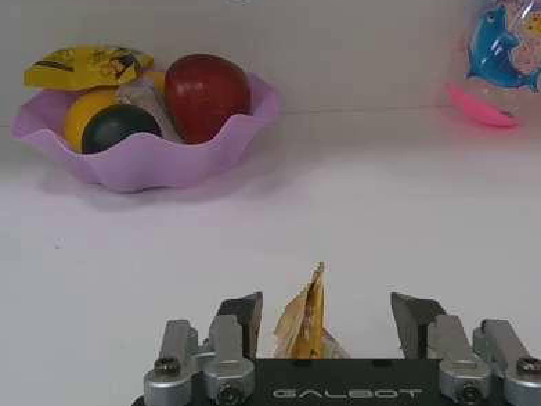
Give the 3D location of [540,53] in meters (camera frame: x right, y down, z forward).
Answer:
(0.253, -0.140, 0.488)

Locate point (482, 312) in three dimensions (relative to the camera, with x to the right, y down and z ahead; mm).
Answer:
(112, 58, 283)

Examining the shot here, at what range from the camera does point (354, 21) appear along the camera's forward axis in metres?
0.54

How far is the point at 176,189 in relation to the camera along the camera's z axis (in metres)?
0.42

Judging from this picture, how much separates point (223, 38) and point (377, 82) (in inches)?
6.62

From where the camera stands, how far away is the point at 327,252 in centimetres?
33.8

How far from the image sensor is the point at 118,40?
54.2 centimetres

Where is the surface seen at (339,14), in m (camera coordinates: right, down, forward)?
(0.070, -0.191, 0.540)

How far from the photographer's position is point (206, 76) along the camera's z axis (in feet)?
1.47

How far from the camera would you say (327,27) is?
54.5cm

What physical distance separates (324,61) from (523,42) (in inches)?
7.63

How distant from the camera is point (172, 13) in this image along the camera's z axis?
0.53 metres

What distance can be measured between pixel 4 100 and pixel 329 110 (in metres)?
0.34

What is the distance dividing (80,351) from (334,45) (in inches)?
15.76

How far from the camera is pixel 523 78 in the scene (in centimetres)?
49.9

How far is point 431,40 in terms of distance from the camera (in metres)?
0.56

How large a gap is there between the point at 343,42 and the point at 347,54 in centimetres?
1.4
